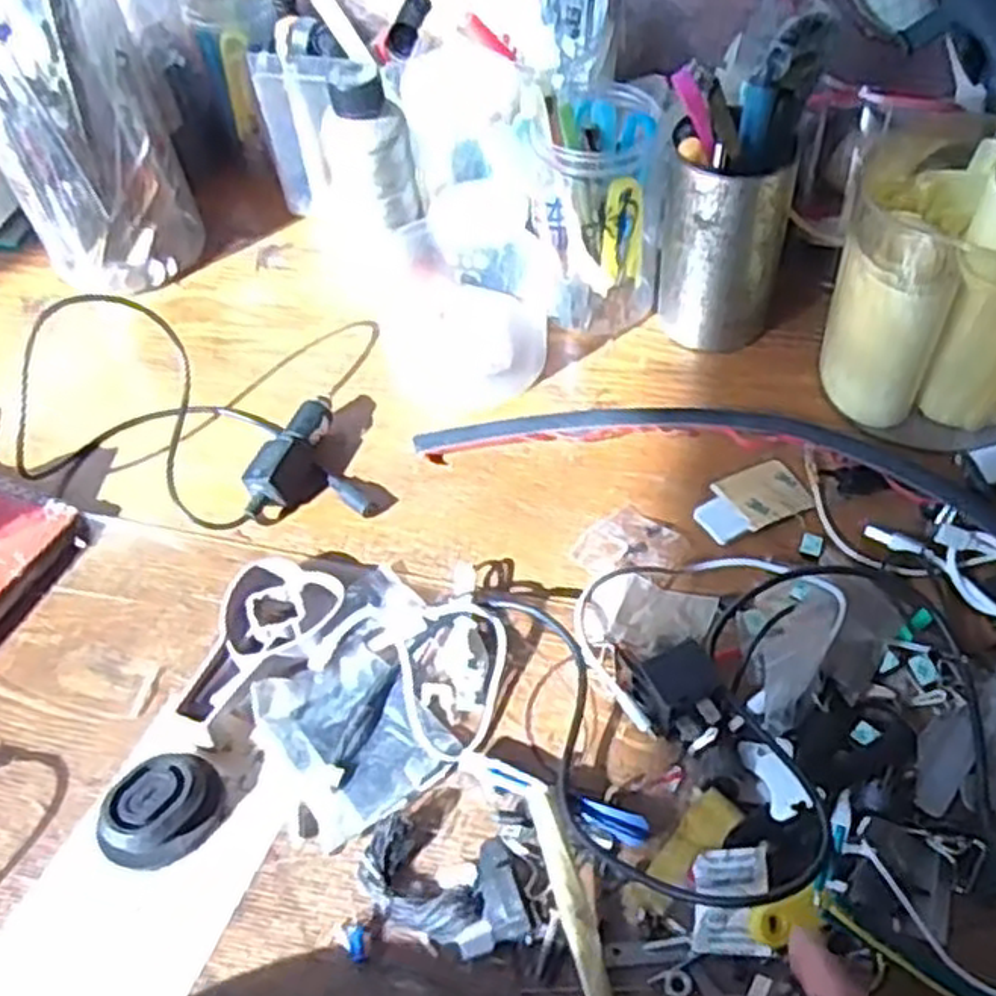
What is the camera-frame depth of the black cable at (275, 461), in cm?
53.3
